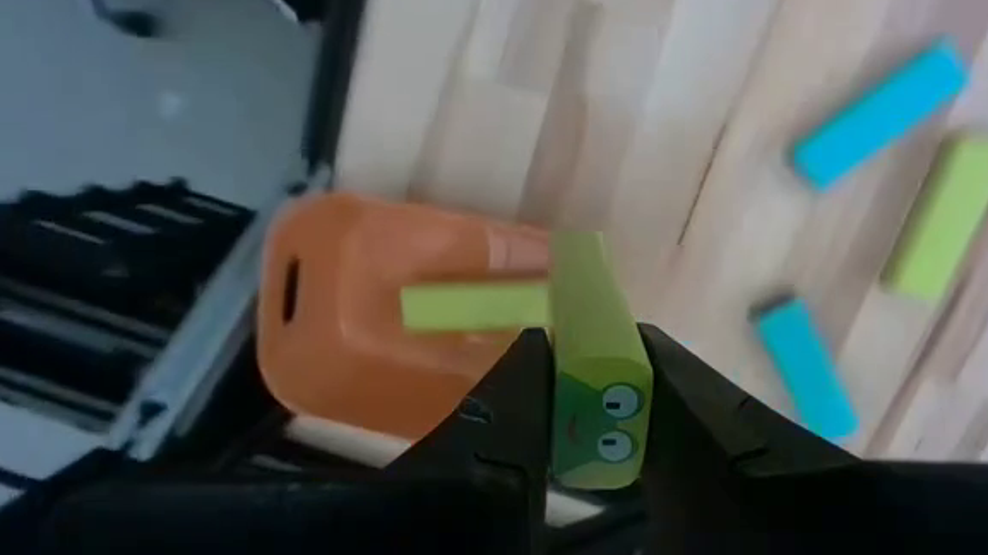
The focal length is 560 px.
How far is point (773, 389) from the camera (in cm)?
28.9
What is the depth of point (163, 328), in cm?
30.4
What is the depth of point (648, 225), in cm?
27.7
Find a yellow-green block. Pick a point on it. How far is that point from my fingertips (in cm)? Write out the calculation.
Where the fingertips would meet: pixel (598, 357), depth ≈ 10.9 cm
Yellow-green block: pixel (964, 180), depth ≈ 24.2 cm
Ahead = object depth - fingertip depth = 24.2 - 10.9 = 13.3 cm
Right of the fingertips ≈ 17.4 cm
Down from the fingertips ≈ -5.4 cm
Distance = √(ahead² + right² + down²) = √(13.3² + 17.4² + (-5.4)²) = 22.6 cm
